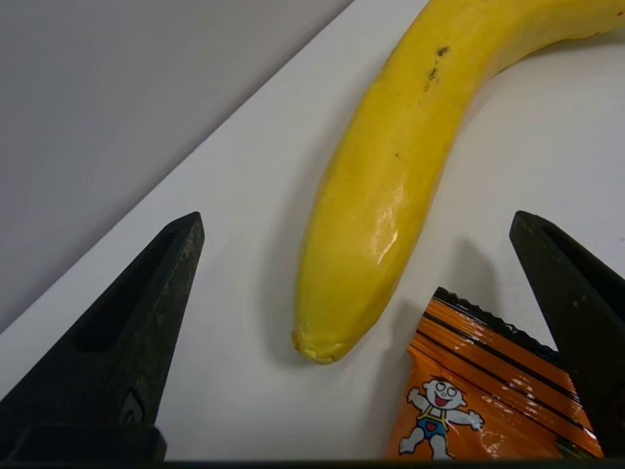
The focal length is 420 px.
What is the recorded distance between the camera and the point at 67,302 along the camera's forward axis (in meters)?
0.162

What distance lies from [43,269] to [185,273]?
8.5 cm

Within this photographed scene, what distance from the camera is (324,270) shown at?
123 mm

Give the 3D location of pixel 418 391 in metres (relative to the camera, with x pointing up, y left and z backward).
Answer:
(-0.042, -0.029, -0.112)

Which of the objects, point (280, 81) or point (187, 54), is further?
point (280, 81)

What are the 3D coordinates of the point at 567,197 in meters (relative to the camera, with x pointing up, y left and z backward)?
(0.014, -0.097, -0.156)

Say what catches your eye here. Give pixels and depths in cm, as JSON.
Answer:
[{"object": "banana", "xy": [400, 144], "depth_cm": 13.2}]

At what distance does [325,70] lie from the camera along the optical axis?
193 mm

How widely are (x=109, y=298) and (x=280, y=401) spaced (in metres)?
0.075

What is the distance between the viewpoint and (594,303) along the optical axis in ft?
0.274

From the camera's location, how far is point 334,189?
131 millimetres

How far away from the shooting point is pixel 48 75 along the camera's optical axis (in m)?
0.115

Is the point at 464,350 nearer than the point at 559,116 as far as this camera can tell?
Yes

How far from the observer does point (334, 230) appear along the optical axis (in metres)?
0.125

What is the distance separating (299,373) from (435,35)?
124mm

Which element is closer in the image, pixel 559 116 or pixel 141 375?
pixel 141 375

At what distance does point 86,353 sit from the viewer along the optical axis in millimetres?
74
